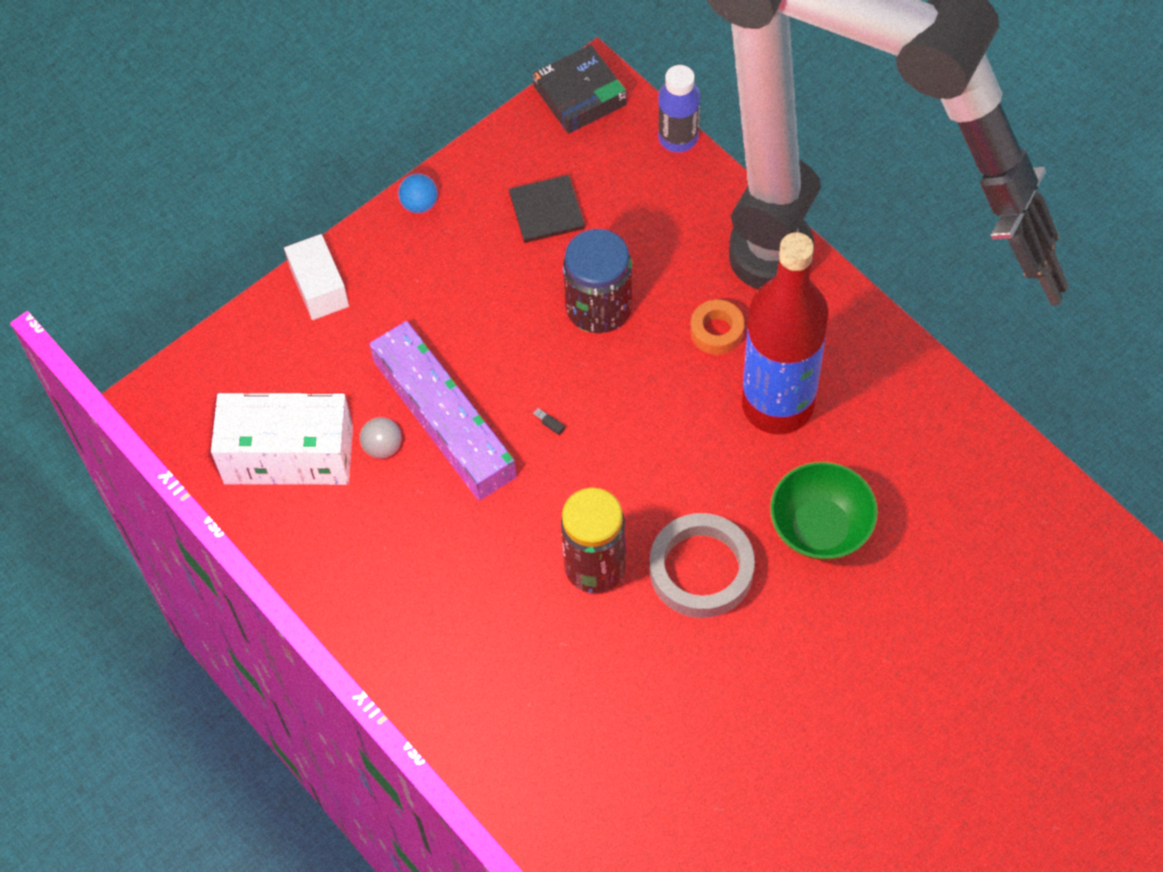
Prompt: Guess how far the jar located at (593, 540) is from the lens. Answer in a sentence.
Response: The jar located at (593, 540) has a depth from the camera of 1.99m.

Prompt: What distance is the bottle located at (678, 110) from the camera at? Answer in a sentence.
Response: In camera coordinates, the bottle located at (678, 110) has a depth of 2.27m.

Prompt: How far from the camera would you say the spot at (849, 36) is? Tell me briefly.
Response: The spot at (849, 36) sits 1.89m from the camera.

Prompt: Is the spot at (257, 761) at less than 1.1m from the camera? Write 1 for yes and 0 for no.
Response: 0

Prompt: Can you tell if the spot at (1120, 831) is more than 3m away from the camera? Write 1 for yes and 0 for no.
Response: 0

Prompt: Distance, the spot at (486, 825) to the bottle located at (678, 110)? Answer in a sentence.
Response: The 3D distance between the spot at (486, 825) and the bottle located at (678, 110) comes to 0.80m.

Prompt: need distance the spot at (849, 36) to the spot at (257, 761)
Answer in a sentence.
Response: A straight line from the spot at (849, 36) to the spot at (257, 761) would be 1.27m long.

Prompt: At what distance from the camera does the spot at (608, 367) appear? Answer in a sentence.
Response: The z-distance from the camera to the spot at (608, 367) is 2.22m.

